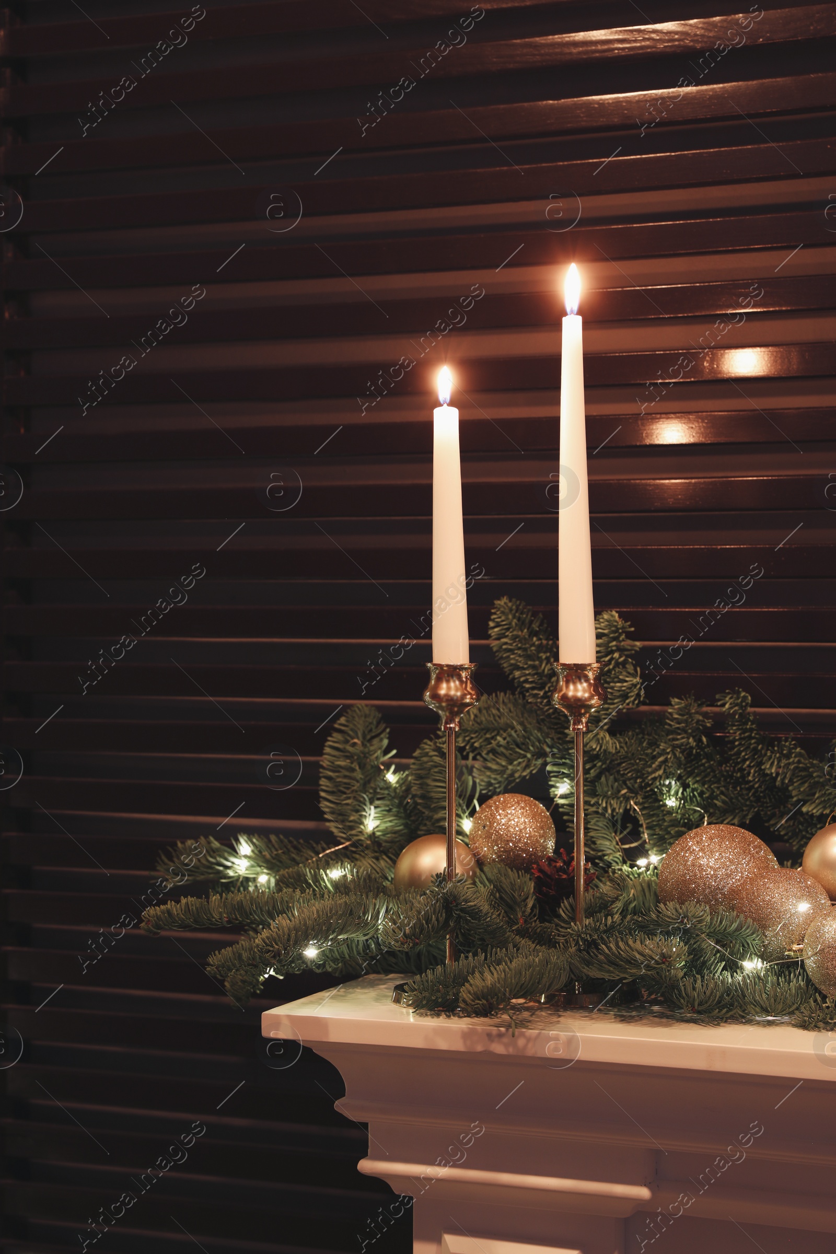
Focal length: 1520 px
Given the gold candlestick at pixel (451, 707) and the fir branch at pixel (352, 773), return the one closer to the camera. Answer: The gold candlestick
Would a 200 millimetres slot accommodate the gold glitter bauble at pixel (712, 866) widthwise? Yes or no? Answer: Yes
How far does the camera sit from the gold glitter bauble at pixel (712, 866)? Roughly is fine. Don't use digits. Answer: Nine hundred forty-six millimetres
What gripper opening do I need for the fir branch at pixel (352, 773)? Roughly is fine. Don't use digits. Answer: Forty-five millimetres
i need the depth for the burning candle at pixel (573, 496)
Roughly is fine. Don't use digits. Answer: Eight hundred ninety-four millimetres
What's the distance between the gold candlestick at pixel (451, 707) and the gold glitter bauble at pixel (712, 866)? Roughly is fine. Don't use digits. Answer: One hundred ninety-three millimetres
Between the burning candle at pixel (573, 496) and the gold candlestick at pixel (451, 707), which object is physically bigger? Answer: The burning candle
